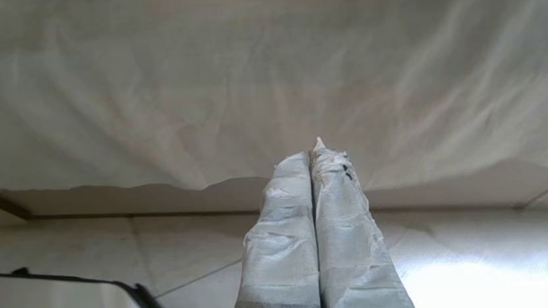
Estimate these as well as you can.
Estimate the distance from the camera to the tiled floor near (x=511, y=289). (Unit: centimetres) 67.9 centimetres
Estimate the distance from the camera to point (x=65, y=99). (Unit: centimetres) 36.8 centimetres
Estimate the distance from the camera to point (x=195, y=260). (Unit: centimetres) 74.1 centimetres
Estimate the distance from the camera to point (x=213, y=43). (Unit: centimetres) 32.9 centimetres
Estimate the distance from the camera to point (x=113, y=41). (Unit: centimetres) 33.3 centimetres
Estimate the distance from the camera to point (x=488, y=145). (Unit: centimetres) 41.9 centimetres
